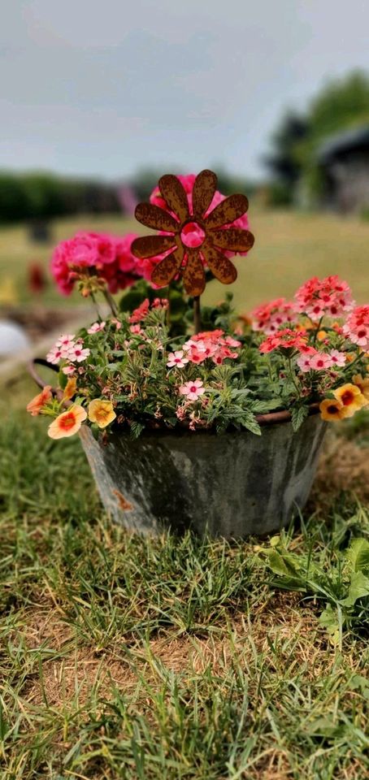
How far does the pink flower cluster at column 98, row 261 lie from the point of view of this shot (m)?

Depth: 1.109 metres.

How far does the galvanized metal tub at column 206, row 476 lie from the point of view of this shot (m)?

Depth: 0.987 metres.

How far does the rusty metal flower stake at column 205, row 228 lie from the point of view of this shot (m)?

Depth: 0.990 metres.

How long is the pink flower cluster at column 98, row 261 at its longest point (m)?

0.127 metres or so.

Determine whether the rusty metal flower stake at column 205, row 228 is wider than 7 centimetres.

Yep

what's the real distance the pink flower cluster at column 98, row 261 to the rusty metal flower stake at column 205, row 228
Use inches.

My estimate is 6.9 inches.

